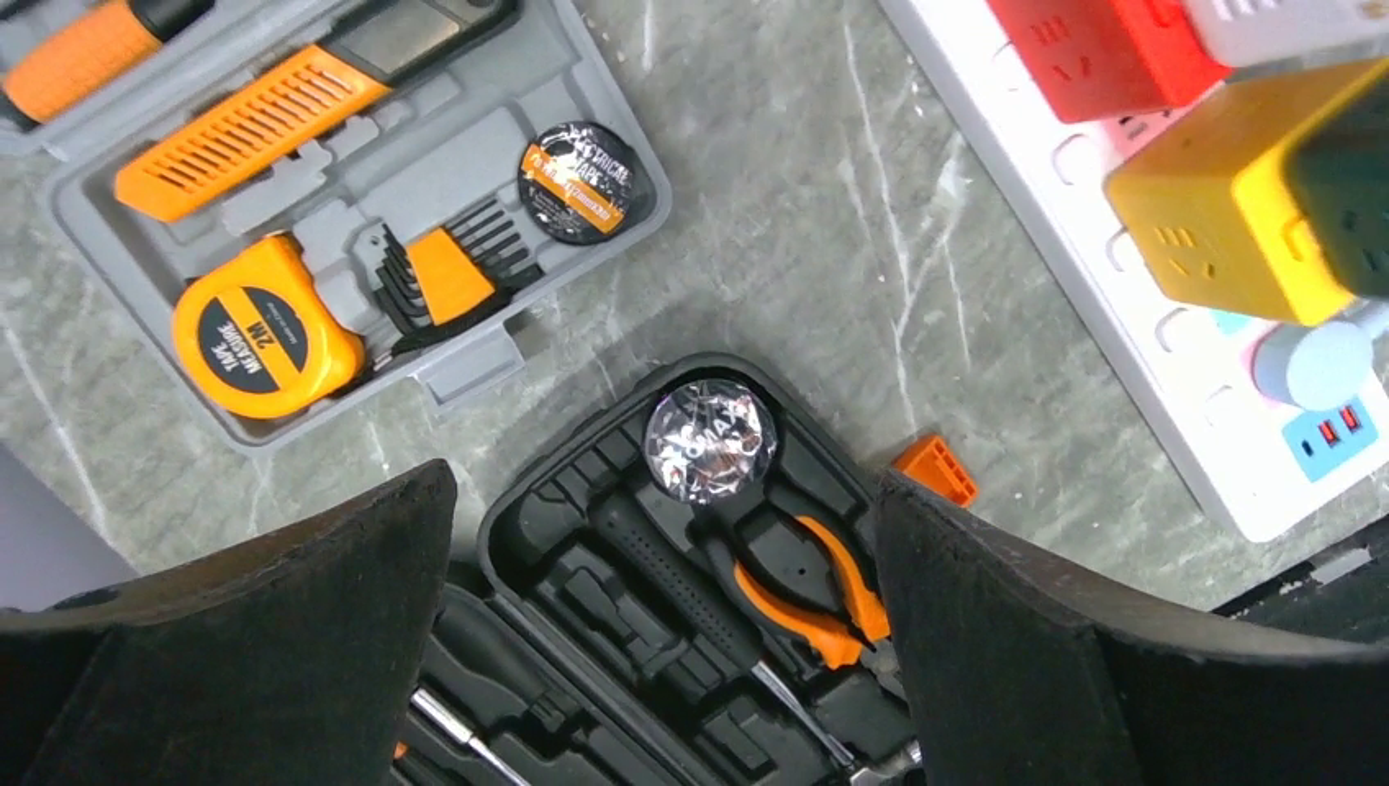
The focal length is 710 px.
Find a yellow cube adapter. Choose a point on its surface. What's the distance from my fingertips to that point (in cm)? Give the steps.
Where the fingertips would meet: at (663, 480), depth ≈ 14.9 cm
Yellow cube adapter: at (1203, 200), depth ≈ 22.0 cm
Forward = object depth − fingertip depth = 22.0 − 14.9 = 7.1 cm
Right of the fingertips ≈ 16.6 cm
Down from the fingertips ≈ -7.9 cm
Straight-line distance = √(forward² + right² + down²) = √(7.1² + 16.6² + (-7.9)²) = 19.7 cm
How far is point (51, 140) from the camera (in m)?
0.244
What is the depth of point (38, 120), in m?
0.242
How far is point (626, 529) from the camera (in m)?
0.301
